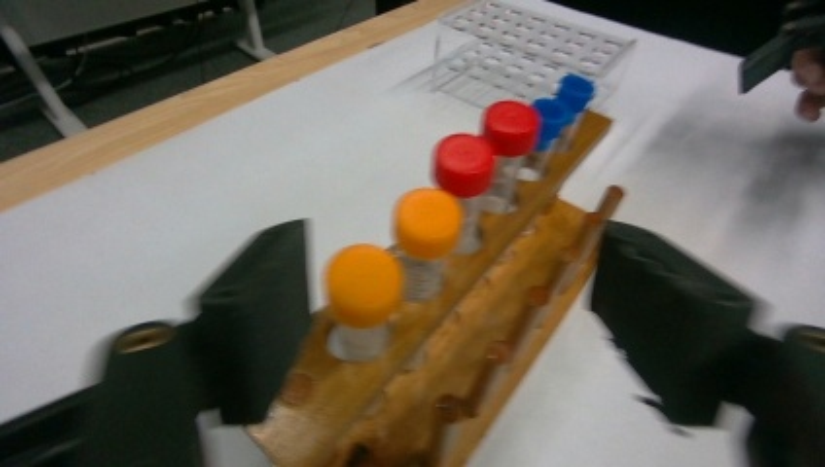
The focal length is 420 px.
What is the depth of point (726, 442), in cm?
20.6
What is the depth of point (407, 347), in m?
0.14
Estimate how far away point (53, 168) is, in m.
0.35
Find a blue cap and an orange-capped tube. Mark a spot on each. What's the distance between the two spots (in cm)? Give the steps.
Blue cap: at (576, 88), depth ≈ 19.7 cm
Orange-capped tube: at (429, 209), depth ≈ 12.6 cm
Gap in the image plane ≈ 9.4 cm
Depth gap = 19.7 - 12.6 = 7.1 cm
Distance = sqrt(gap in the image plane^2 + depth gap^2) = sqrt(9.4^2 + 7.1^2) = 11.8 cm
